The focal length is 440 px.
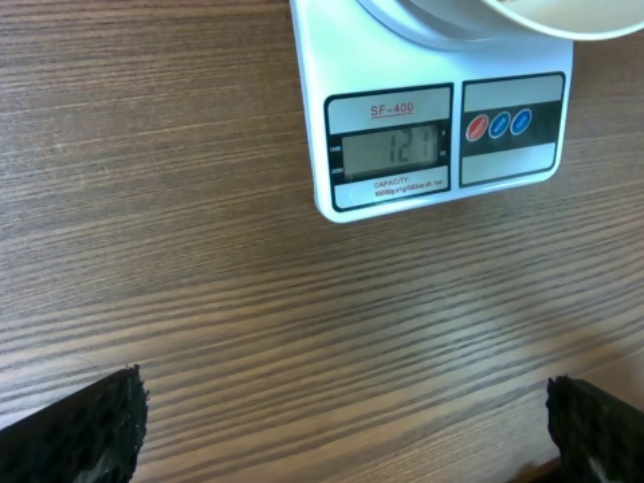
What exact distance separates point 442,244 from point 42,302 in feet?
0.672

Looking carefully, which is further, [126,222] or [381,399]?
[381,399]

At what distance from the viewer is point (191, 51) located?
0.195 m

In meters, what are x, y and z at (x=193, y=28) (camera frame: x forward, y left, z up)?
(0.193, 0.055, 0.092)

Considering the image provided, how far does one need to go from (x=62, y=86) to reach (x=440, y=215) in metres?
0.193

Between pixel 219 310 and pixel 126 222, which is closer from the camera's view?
pixel 126 222

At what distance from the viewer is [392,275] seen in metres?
0.251

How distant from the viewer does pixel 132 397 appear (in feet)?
0.308

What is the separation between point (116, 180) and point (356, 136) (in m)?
0.109

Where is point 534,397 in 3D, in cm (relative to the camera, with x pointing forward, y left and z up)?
(31.3, -15.9, -11.7)

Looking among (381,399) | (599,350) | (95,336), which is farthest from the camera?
(599,350)

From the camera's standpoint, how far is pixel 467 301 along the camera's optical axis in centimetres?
27.2

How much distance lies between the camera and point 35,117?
0.185m

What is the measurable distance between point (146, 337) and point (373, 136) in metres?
0.148

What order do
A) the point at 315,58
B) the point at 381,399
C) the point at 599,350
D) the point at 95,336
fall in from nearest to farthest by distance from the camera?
the point at 315,58
the point at 95,336
the point at 381,399
the point at 599,350

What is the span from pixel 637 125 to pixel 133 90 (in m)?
0.308

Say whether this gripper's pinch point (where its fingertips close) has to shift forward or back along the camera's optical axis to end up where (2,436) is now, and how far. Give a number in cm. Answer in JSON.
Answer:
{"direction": "back", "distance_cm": 2.8}

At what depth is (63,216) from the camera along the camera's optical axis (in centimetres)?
19.7

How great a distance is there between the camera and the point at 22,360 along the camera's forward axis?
207 mm

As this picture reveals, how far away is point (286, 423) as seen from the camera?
25.6 centimetres

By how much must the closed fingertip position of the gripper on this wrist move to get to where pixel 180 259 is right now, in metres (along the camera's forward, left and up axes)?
(0.121, 0.074, 0.025)

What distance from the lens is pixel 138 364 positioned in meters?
0.223

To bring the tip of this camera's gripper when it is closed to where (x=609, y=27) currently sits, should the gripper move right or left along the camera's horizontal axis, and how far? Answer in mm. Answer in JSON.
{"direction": "right", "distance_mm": 90}

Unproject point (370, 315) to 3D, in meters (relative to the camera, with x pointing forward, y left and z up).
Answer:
(0.254, -0.029, -0.044)

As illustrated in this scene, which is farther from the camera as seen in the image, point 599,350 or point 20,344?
point 599,350

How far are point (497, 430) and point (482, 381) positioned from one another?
1.87 inches

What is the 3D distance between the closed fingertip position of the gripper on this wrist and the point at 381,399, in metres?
0.190
